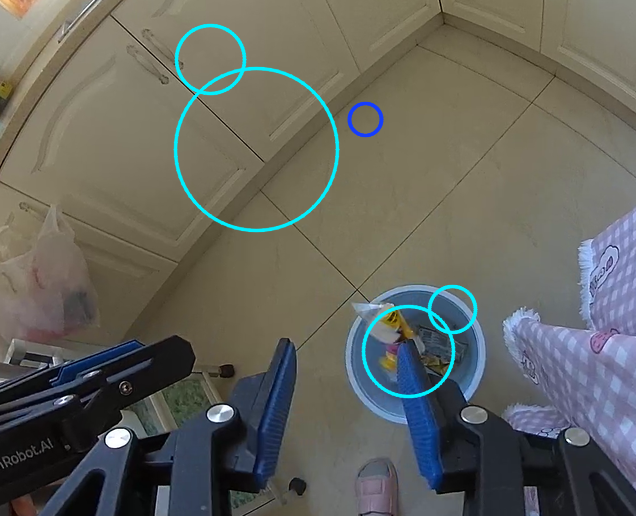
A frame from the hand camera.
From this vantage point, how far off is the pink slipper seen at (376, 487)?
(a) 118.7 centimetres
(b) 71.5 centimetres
b
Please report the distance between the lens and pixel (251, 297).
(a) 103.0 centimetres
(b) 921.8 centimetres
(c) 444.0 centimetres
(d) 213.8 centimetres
a
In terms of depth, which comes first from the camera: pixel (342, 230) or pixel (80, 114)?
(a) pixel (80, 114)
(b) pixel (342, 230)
a
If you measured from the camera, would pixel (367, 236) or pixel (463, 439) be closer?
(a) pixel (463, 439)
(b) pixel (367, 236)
a
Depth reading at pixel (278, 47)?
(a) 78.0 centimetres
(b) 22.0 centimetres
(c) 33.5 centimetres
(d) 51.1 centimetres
a
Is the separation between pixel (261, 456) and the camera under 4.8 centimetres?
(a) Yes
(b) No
b
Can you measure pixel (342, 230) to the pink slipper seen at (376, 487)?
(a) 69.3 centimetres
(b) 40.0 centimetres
a
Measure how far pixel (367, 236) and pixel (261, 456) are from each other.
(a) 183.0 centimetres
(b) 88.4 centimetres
b
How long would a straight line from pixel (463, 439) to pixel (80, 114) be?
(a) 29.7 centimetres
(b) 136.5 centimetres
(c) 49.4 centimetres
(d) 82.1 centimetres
d
